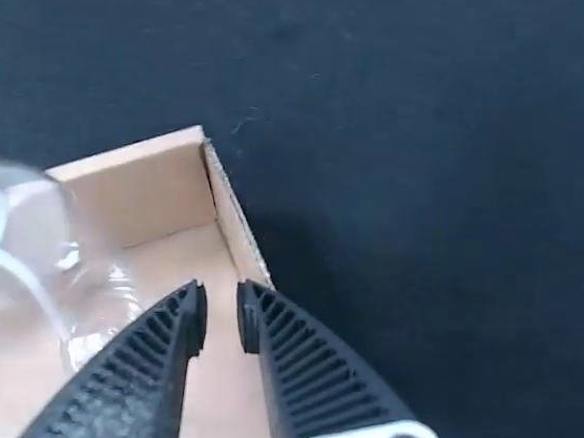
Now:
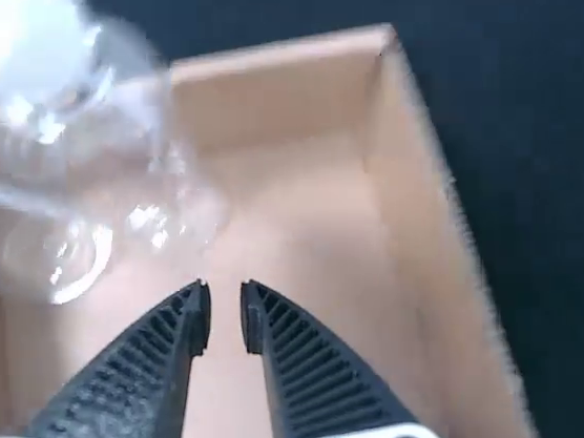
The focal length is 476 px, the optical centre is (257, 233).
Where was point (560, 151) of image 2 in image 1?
[417, 219]
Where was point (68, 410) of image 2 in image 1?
on the gripper
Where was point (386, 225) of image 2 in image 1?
hidden
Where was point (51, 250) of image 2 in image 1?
out of view
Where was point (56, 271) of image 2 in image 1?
out of view
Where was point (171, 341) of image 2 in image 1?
on the gripper
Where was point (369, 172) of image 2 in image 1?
[232, 266]
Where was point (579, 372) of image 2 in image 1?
out of view
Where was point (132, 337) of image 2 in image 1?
on the gripper
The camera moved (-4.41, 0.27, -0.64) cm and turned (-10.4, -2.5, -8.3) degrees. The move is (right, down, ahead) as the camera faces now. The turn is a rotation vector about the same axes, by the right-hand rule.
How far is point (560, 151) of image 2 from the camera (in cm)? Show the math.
Match in image 1: (417, 219)
Lens distortion: small
With the camera's turn undone = (417, 219) rotated by (10.4, 2.5, 8.3) degrees = (450, 156)
Disparity in x = 450 - 560 = -110 px
Pixels from centre = 450 - 257 = 193 px
Depth = (focal length * move right - pixels from centre * move ahead) / disparity = (476 * (-4.41) - 193 * (-0.64)) / (-110) = (-2099.16 - (-123.52)) / (-110) = -1975.64 / (-110) = 18.0 cm
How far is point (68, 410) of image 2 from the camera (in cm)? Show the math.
Match in image 1: it moves with the camera, so can't triangulate
Depth by eye ~ 8.5 cm
